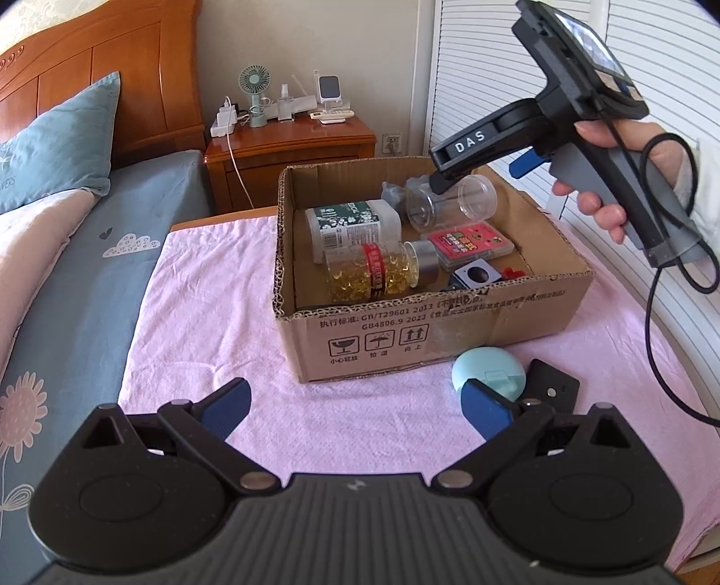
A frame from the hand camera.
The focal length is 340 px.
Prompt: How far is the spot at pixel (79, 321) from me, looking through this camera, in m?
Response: approximately 0.385 m

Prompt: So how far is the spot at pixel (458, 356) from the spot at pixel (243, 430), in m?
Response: approximately 0.173 m

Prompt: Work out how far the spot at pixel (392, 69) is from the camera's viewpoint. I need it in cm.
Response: approximately 104.3 cm

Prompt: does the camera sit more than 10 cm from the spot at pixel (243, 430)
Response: yes

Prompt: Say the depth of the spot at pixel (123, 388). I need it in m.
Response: approximately 0.234 m

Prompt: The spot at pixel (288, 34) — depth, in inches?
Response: approximately 33.9 in

